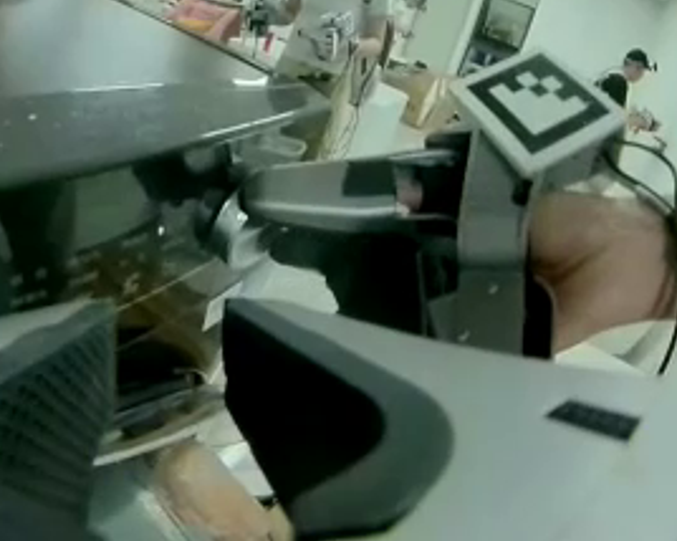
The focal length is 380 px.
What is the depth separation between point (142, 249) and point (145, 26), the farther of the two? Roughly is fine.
110 mm
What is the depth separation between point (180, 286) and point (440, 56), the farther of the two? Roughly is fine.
4399 mm
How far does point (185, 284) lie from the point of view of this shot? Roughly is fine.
230 mm
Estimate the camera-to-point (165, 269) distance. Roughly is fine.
200 mm
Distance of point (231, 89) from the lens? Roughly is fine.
227 mm
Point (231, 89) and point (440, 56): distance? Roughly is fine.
5244 mm
